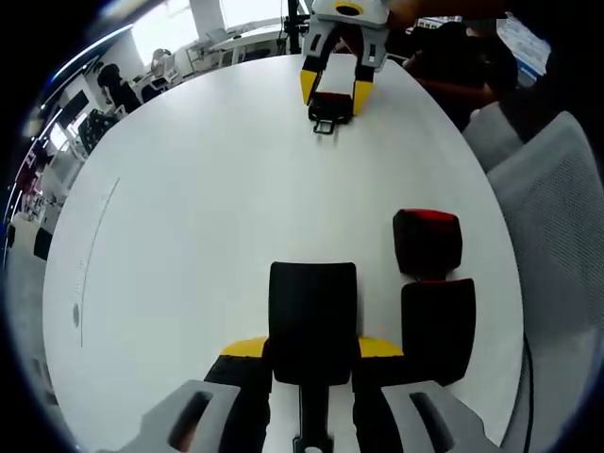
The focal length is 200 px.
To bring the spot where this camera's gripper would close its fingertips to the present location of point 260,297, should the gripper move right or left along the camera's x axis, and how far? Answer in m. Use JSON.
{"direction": "left", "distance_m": 0.041}

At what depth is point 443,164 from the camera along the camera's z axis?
0.180 m

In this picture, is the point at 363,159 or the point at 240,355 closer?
the point at 240,355

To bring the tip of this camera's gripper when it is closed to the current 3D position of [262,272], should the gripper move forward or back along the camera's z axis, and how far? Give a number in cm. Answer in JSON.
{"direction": "forward", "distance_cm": 2.9}

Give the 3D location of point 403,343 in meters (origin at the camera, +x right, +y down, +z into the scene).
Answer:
(0.057, 0.064, 0.104)

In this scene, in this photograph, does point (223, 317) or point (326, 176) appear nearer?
point (223, 317)

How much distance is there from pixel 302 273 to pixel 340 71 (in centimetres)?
40.0

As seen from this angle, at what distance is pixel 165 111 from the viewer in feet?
0.945

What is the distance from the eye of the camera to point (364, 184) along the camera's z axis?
0.558 feet

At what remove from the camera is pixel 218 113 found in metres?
0.240

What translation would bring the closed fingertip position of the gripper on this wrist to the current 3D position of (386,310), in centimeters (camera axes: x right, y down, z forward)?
(5.0, -0.9, 1.4)

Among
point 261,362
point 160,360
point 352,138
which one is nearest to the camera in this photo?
point 261,362

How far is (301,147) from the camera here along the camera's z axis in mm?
192

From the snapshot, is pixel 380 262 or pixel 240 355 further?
pixel 380 262

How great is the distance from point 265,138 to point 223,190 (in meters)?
0.080

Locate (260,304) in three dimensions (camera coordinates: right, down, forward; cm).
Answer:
(-3.6, 4.6, 13.6)

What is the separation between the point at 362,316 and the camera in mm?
129

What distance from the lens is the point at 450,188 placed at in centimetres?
16.7

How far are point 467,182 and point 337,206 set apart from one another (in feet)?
0.530

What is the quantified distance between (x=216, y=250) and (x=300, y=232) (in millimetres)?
72

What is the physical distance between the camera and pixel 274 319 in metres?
0.099

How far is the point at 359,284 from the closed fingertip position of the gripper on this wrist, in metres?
0.047

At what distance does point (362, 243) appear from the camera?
0.150 meters

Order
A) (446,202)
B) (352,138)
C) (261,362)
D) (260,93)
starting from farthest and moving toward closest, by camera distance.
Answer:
(260,93), (352,138), (446,202), (261,362)

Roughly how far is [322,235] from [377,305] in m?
0.066

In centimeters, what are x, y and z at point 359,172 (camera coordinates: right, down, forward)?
(4.4, -6.4, 17.6)

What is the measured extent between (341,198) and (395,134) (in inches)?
4.81
